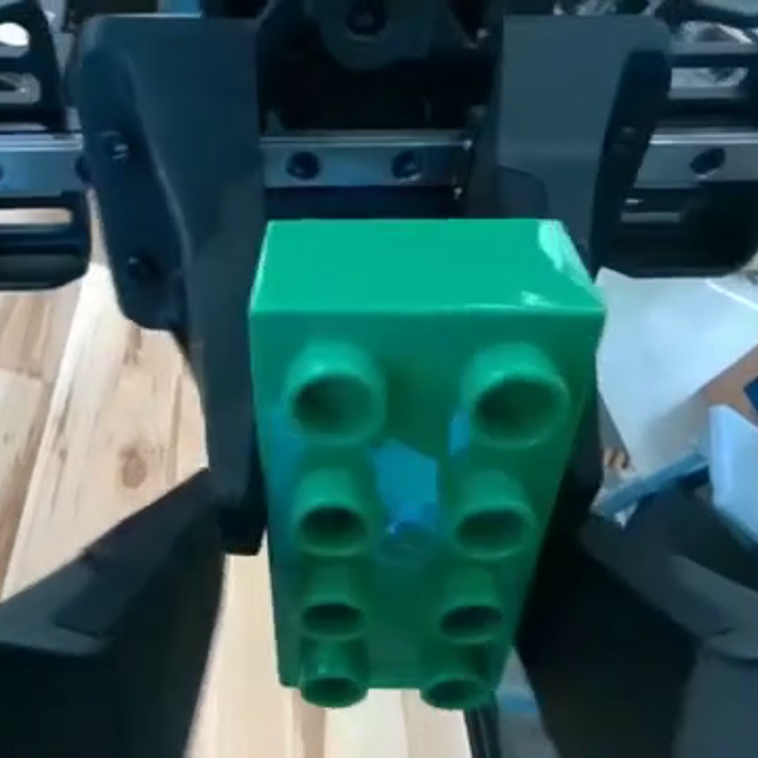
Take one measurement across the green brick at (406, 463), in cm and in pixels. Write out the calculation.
Actual span ≈ 3.1 cm
Edge pixels: (264, 463), (565, 463)
Span in the image = 565 - 264 = 301 px
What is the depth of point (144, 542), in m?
0.077
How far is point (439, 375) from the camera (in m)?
0.066
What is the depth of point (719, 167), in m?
0.135
